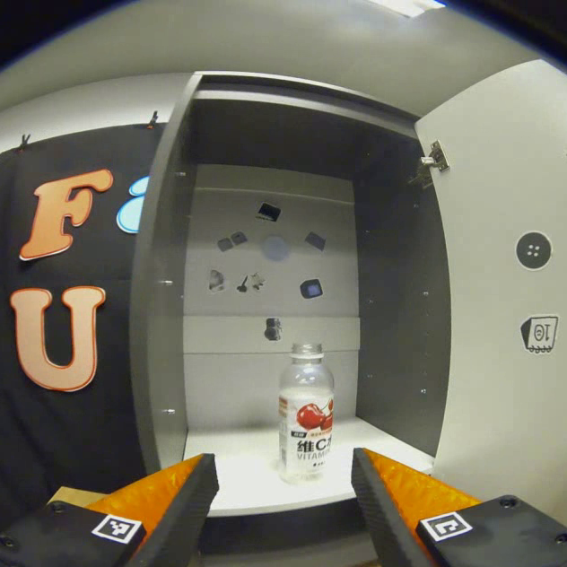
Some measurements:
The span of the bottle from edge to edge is 2.4 inches.
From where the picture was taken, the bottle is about 12.6 inches away.
